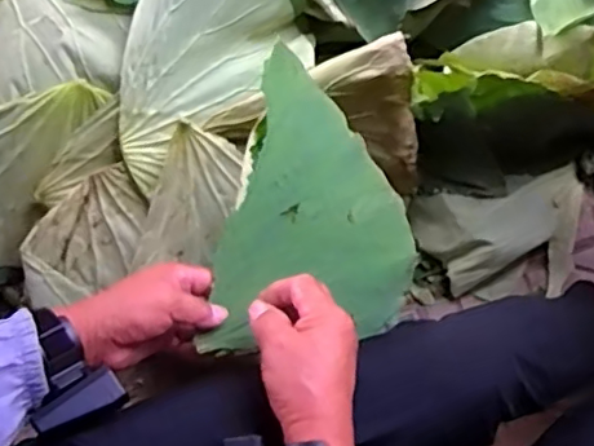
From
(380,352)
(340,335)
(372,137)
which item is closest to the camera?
(340,335)

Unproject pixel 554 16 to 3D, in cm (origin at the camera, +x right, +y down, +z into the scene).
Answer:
(29.4, -23.6, 80.6)

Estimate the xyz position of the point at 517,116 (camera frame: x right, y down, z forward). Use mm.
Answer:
(282, -136, 909)

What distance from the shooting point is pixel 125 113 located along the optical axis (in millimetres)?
900

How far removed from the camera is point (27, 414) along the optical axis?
0.570m

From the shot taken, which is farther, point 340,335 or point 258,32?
point 258,32

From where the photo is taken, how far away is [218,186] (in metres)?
0.908

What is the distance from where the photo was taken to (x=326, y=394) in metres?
0.518

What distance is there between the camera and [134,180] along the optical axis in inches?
35.89

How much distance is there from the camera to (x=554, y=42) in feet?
2.648

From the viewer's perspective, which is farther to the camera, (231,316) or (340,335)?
(231,316)

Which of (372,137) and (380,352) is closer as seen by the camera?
(380,352)

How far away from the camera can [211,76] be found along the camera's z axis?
93.5 centimetres

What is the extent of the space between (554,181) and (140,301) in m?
0.628

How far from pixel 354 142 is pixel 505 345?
271 millimetres

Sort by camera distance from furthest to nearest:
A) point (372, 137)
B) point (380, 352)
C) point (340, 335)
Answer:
point (372, 137) → point (380, 352) → point (340, 335)

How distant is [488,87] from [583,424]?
0.367 metres

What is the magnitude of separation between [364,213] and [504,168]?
0.288m

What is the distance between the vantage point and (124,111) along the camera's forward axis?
900 mm

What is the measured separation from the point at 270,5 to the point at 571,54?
380mm

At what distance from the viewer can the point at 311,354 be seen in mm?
533

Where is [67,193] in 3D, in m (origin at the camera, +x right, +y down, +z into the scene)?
(-0.283, -0.037, 0.908)

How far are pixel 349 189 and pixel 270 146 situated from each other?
4.17 inches
